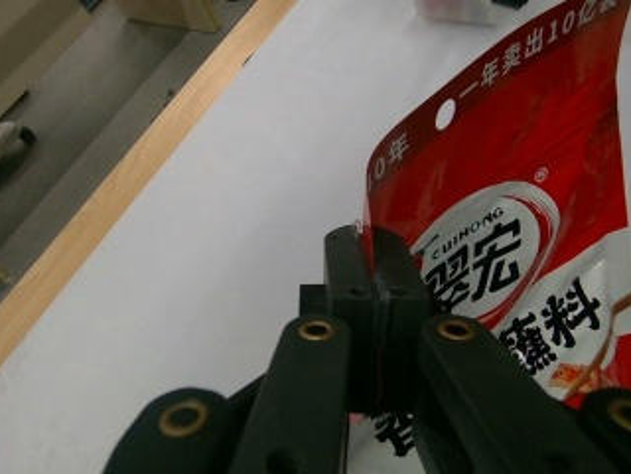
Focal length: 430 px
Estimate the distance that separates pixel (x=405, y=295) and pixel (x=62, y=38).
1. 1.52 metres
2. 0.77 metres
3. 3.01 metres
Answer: 1.
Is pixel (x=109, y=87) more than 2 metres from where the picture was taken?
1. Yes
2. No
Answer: 2.
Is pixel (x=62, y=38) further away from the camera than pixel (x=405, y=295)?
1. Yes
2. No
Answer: 1.
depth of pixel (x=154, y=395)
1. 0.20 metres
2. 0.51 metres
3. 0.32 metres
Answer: 3.
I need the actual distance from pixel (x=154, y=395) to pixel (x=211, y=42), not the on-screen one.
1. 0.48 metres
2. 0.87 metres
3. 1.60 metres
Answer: 3.
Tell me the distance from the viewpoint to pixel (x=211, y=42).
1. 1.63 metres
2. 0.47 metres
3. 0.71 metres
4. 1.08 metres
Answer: 1.
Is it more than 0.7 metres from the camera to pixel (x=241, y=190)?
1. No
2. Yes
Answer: 1.
